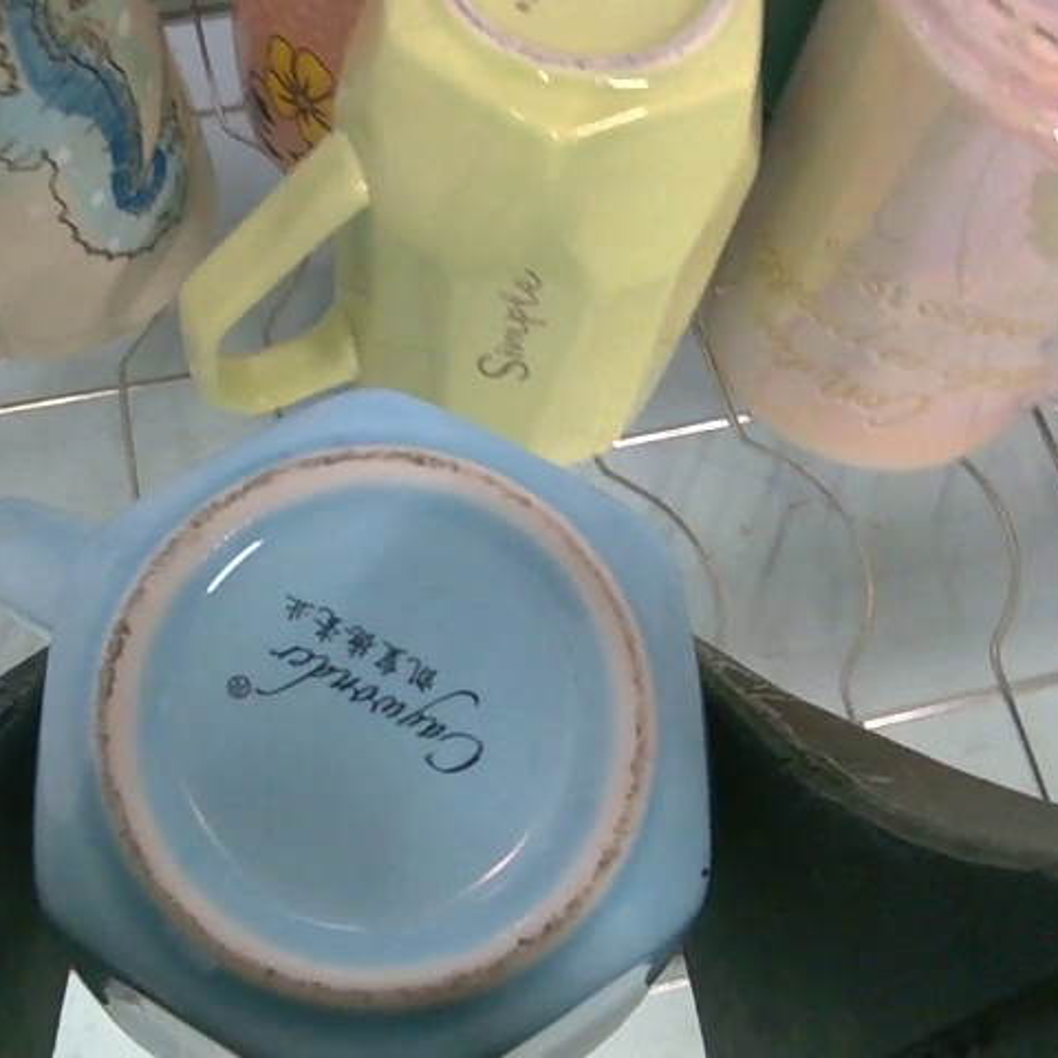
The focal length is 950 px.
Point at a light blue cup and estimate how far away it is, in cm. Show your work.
Pixel: (378, 827)
Opposite edges: (36, 833), (693, 664)
Size in pixels = sqrt((693 - 36)**2 + (833 - 664)**2) = 678 px
True size ~ 6.0 cm
Depth = focal length * true size / size in pixels = 950 * 6.0 / 678 = 8.4 cm
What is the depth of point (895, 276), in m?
0.179
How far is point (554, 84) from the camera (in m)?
0.138
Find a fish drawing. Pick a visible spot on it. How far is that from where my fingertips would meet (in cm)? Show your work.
Where the fingertips would meet: pixel (396, 646), depth ~ 14.9 cm
Fish drawing: pixel (54, 122), depth ~ 18.2 cm
Ahead = object depth - fingertip depth = 18.2 - 14.9 = 3.3 cm
Right of the fingertips ~ -6.7 cm
Down from the fingertips ~ -9.7 cm
Total distance = sqrt(ahead**2 + right**2 + down**2) = sqrt(3.3**2 + (-6.7)**2 + (-9.7)**2) = 12.2 cm
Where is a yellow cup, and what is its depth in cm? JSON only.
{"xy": [521, 186], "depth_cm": 14.7}
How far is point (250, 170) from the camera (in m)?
0.274
